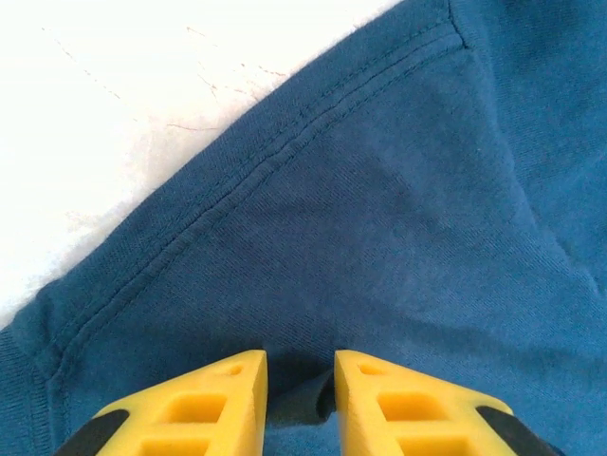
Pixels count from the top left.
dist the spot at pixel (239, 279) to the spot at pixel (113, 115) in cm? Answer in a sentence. The straight-line distance between the spot at pixel (239, 279) and the spot at pixel (113, 115) is 4.7cm.
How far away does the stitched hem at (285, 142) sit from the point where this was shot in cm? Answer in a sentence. The stitched hem at (285, 142) lies at roughly 9.2cm from the camera.
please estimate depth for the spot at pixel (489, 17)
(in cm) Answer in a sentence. The spot at pixel (489, 17) is at a depth of 9.9cm.
